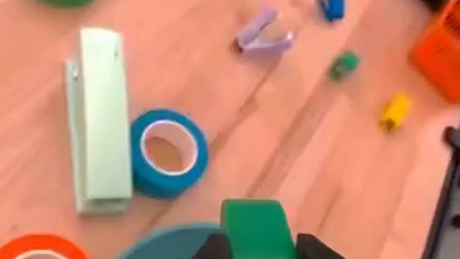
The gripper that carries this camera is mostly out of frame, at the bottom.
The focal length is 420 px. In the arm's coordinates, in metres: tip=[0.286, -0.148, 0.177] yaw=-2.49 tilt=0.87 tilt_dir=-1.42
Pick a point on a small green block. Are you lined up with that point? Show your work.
Small green block: at (257, 244)
Going straight down, the gripper lands at: (259, 249)
Gap right in the image ≈ -0.004 m
Gap up in the image ≈ 0.000 m
Image right, in the arm's axes = (cos(yaw), sin(yaw)) = (cos(-2.49), sin(-2.49)) = (-0.795, -0.606)
Image up, in the arm's axes = (-sin(yaw), cos(yaw)) = (0.606, -0.795)
Move = gap right · image right + gap up · image up = -0.004 · (-0.795, -0.606) + 0.000 · (0.606, -0.795) = (0.003, 0.002) m
Goal = tip + move = (0.286, -0.148) + (0.003, 0.002) = (0.289, -0.146) m
Distance to move = √(0.003² + 0.002²) = 0.004 m
Lined up (within 0.02 m)? 0.004 < 0.02, so yes
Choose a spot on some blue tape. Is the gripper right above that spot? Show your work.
Blue tape: at (167, 153)
Going straight down, the gripper lands at: (259, 249)
Gap right in the image ≈ 0.045 m (as if seen from straight overhead; perspective puts the point's pixel left of the landing spot)
Gap up in the image ≈ 0.114 m
Image right, in the arm's axes = (cos(yaw), sin(yaw)) = (cos(-2.49), sin(-2.49)) = (-0.795, -0.606)
Image up, in the arm's axes = (-sin(yaw), cos(yaw)) = (0.606, -0.795)
Move = gap right · image right + gap up · image up = 0.045 · (-0.795, -0.606) + 0.114 · (0.606, -0.795) = (0.033, -0.118) m
Goal = tip + move = (0.286, -0.148) + (0.033, -0.118) = (0.319, -0.266) m
Distance to move = √(0.033² + (-0.118)²) = 0.123 m
Lined up (within 0.02 m)? 0.123 ≥ 0.02, so no
